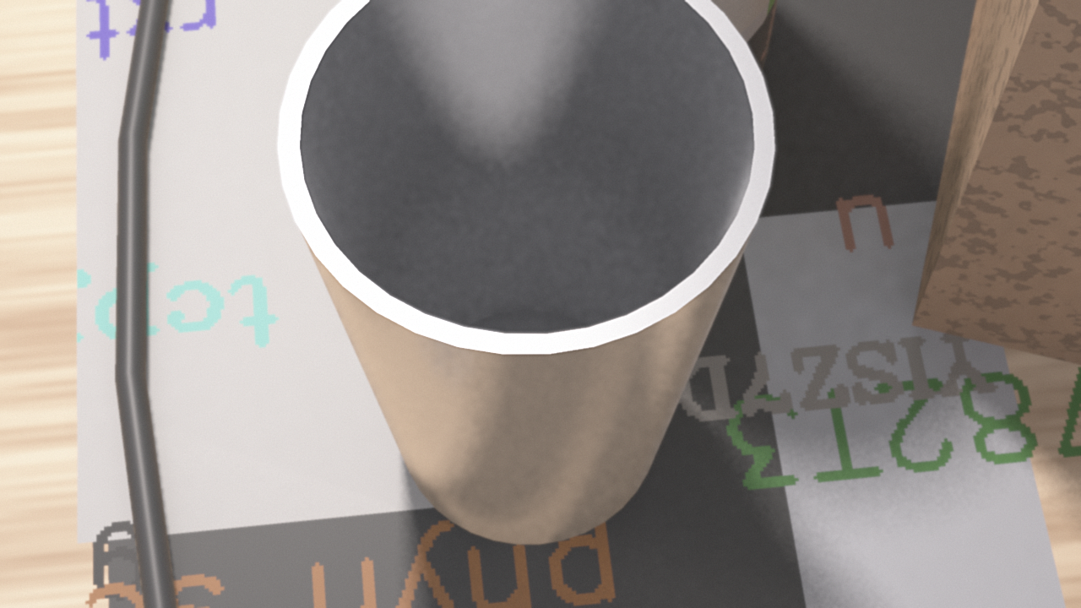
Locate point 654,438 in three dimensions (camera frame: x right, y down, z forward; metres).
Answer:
(0.020, 0.024, 0.348)

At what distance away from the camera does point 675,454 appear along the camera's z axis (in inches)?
15.20

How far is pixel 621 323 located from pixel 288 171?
2.16 inches

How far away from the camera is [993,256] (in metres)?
0.367

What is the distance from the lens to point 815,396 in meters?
0.392

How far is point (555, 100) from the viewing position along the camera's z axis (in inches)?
13.32

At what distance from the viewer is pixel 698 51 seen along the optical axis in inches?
12.09

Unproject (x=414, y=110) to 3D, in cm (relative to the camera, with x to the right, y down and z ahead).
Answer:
(-2.1, -3.3, 33.1)

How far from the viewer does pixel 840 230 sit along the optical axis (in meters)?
0.409

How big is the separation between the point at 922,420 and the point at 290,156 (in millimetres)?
158

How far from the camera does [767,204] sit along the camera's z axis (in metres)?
0.412

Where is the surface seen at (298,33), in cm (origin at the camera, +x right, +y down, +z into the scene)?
(-5.3, -6.0, 43.1)

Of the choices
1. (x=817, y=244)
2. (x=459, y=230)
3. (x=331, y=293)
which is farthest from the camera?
(x=817, y=244)

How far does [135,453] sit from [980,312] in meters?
0.168

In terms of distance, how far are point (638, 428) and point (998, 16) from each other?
0.109 metres

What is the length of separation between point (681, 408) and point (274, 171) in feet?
0.332

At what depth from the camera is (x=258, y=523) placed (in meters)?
0.379

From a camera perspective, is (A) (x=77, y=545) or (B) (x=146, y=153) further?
(B) (x=146, y=153)

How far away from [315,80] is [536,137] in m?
0.061

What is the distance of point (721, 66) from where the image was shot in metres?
0.302

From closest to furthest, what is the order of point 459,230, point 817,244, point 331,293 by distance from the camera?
1. point 331,293
2. point 459,230
3. point 817,244

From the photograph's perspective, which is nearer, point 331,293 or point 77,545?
point 331,293

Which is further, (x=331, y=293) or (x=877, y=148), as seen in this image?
(x=877, y=148)
